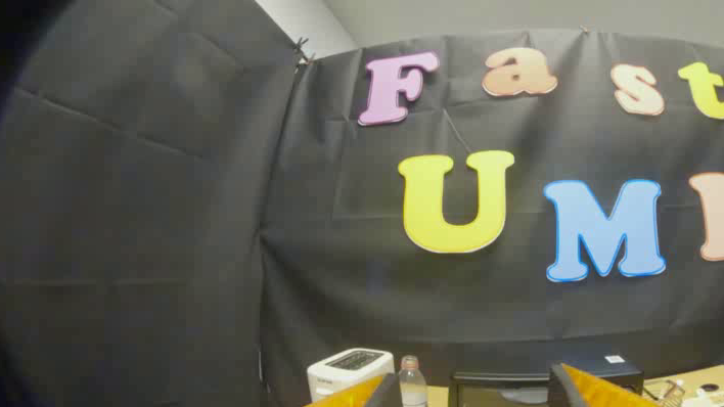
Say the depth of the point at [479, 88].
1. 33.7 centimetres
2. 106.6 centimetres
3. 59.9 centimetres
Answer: 2.
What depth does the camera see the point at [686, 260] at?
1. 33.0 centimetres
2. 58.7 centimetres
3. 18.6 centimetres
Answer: 2.
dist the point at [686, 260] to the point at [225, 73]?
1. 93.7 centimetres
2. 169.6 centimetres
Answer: 2.
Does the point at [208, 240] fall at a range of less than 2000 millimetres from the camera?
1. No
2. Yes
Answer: 2.
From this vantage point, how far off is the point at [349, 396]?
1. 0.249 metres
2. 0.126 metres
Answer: 2.
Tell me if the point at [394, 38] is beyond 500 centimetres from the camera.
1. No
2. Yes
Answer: 1.
